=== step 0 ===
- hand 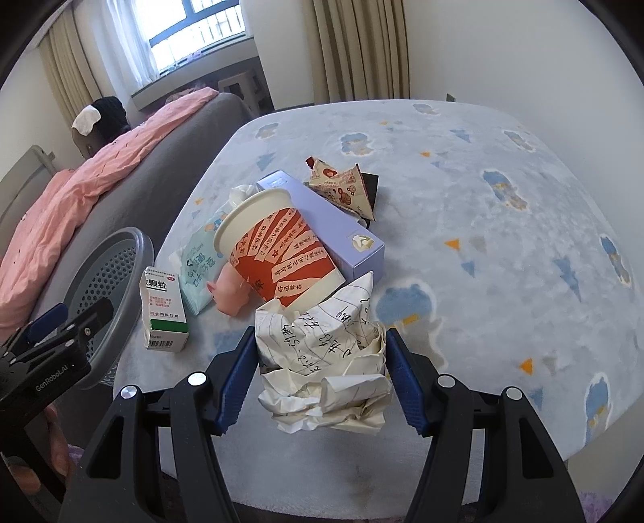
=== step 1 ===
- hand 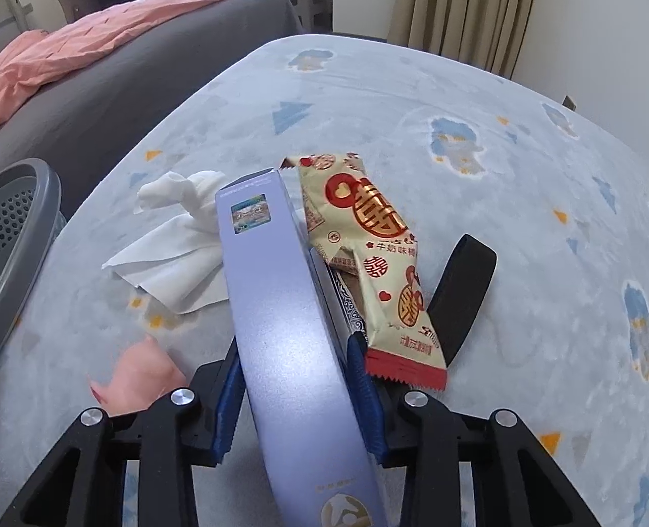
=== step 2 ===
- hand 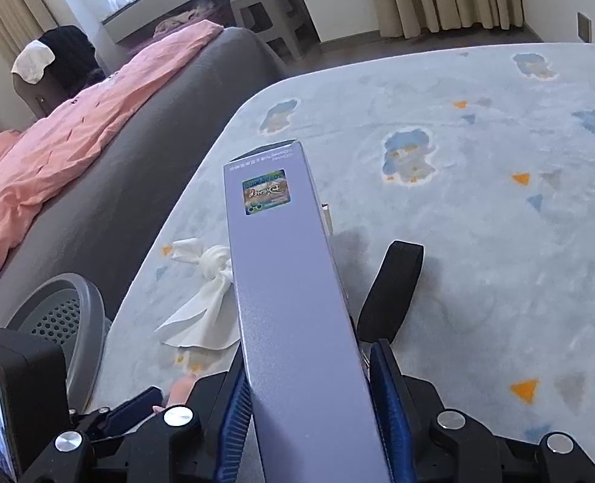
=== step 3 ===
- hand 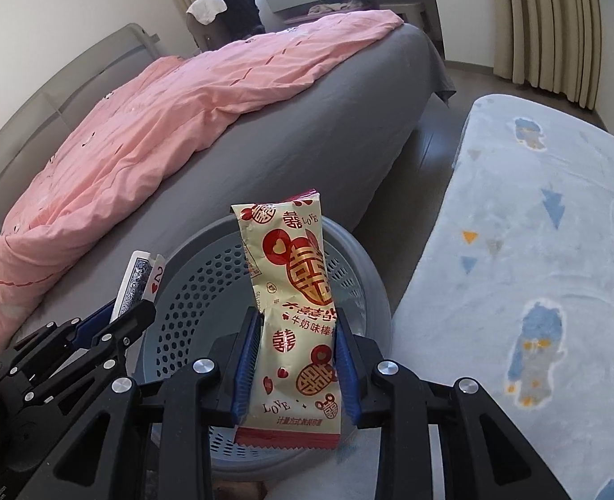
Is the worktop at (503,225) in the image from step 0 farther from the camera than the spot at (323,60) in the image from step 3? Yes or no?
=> no
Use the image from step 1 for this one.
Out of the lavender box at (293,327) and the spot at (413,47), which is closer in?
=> the lavender box at (293,327)
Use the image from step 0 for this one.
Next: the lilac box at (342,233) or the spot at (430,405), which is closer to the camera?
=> the spot at (430,405)
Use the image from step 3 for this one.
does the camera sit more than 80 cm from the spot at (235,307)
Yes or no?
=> no
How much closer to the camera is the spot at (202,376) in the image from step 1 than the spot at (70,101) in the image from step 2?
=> 111.0 cm
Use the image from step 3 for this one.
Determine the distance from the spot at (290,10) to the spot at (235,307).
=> 250.0 cm
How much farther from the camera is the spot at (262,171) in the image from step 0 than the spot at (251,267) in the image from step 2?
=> 22.5 cm
